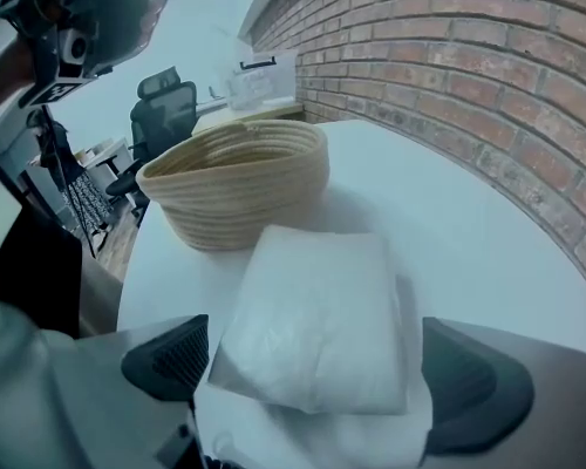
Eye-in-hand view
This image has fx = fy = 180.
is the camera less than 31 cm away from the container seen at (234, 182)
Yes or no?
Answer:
yes
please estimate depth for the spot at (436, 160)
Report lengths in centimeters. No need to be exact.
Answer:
29 cm
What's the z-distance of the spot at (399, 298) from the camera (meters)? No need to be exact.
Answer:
0.13 m
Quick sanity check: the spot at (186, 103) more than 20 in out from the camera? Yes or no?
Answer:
yes
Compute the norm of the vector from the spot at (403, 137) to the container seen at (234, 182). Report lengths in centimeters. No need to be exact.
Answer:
46 cm
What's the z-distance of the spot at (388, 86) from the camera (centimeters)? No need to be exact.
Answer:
35 cm
